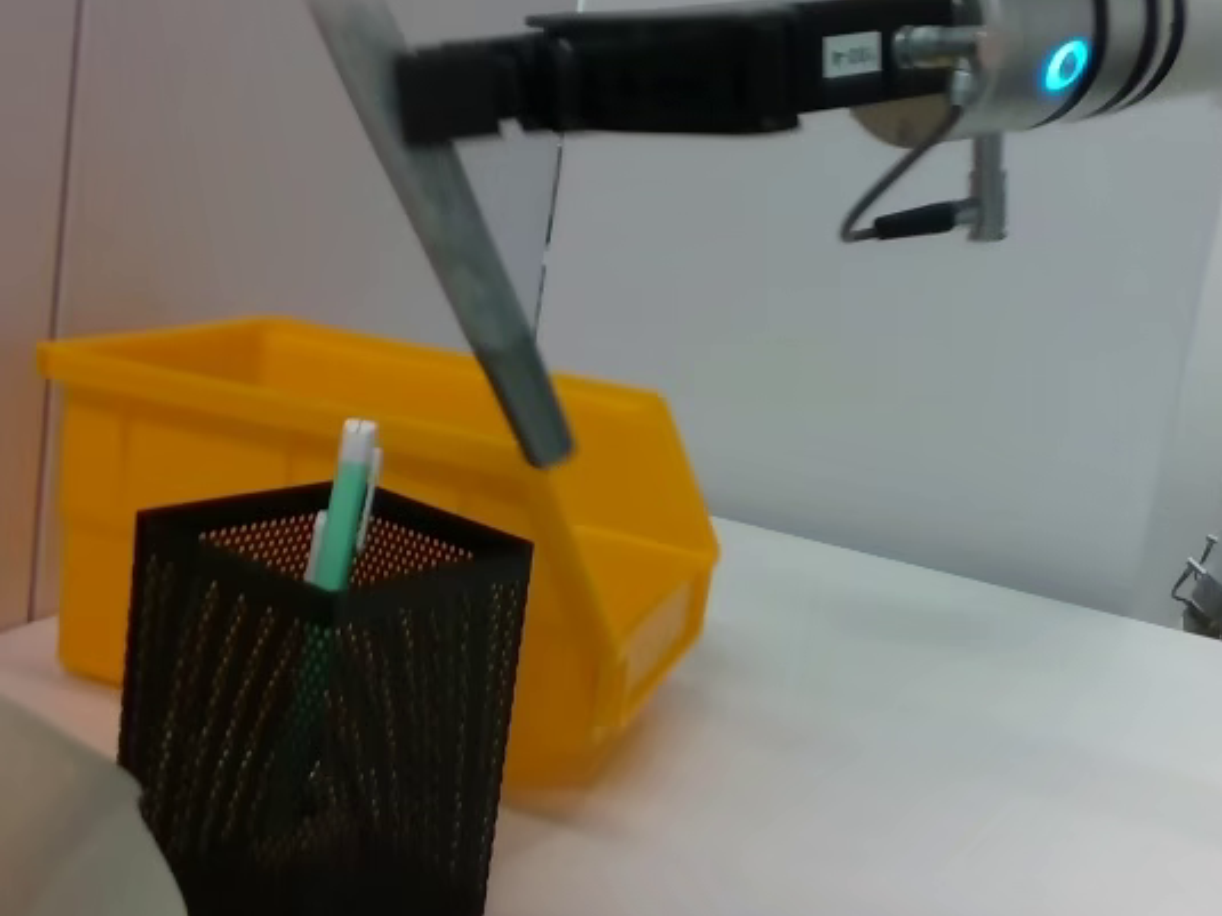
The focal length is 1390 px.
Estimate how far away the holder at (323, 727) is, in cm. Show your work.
Physical size ≈ 9.7 cm
Edges: (121, 695), (508, 728)
Size in pixels = √((508 - 121)² + (728 - 695)²) = 388 px
Depth = focal length · physical size / size in pixels = 1390 · 9.7 / 388 = 34.7 cm
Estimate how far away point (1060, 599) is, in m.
0.828
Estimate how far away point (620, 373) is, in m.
0.886
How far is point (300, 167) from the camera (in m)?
0.643
